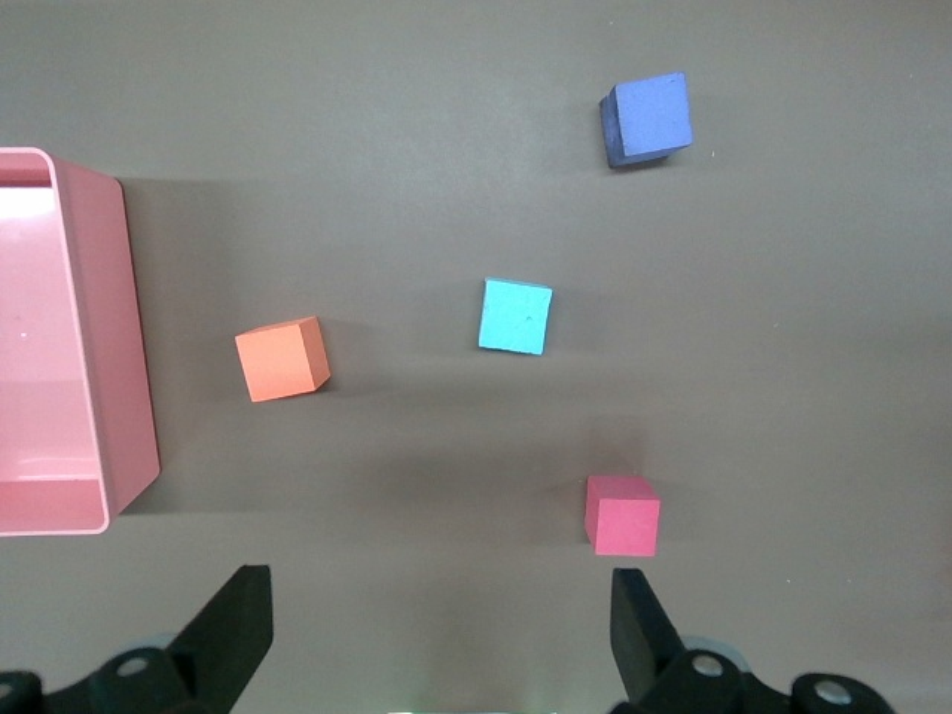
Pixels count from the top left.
- measured fingertip distance to the small sky-blue foam cube at (513, 323) (millimetres): 363
- the block at (646, 112) along-axis offset from fingertips (millimetres): 335
- the block at (646, 112) side relative to gripper (left/right): right
